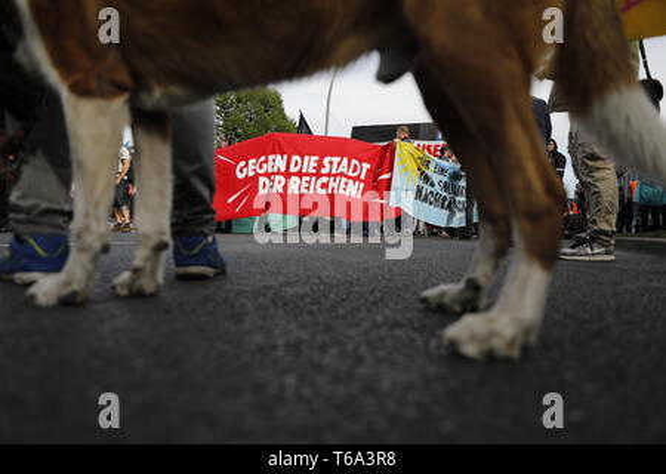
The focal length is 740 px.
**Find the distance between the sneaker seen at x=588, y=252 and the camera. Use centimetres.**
About 322.7 centimetres from the camera.

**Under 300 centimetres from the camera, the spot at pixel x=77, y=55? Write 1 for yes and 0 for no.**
1

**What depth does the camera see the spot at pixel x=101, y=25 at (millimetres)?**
The spot at pixel x=101, y=25 sits about 1558 millimetres away.

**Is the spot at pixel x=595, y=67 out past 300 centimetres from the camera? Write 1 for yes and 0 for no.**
0

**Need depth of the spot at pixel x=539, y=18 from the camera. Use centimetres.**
Looks like 143.4 centimetres.

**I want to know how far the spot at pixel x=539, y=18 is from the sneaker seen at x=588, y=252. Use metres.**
That's roughly 1.991 metres.

